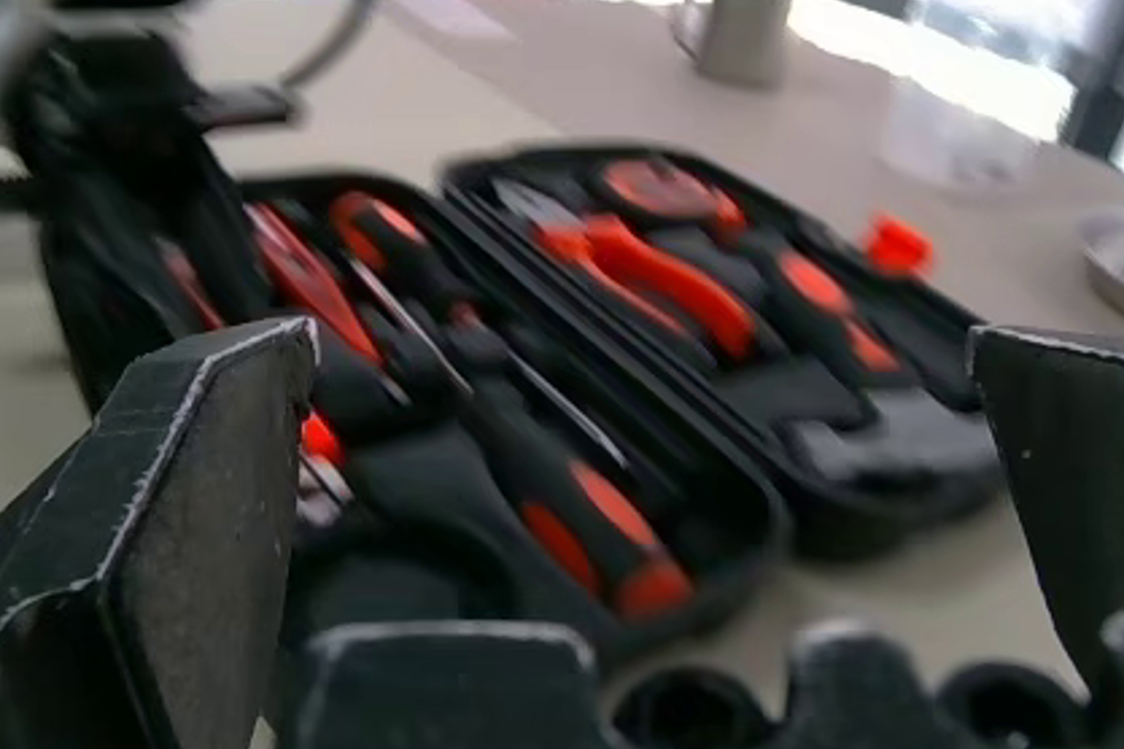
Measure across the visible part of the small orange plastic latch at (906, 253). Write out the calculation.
True span ≈ 2.8 cm
Endpoints: (869, 235), (929, 265)
Apparent span = √((929 − 869)² + (265 − 235)²) = 67 px
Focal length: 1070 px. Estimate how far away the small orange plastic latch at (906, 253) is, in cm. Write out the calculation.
Distance from the camera = focal length × true span / apparent span = 1070 × 2.8 / 67 = 44.7 cm
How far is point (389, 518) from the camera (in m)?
0.259
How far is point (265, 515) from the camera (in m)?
0.088
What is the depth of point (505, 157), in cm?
46.4
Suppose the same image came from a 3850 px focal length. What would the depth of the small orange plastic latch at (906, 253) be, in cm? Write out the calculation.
Distance from the camera = focal length × true span / apparent span = 3850 × 2.8 / 67 = 160.9 cm
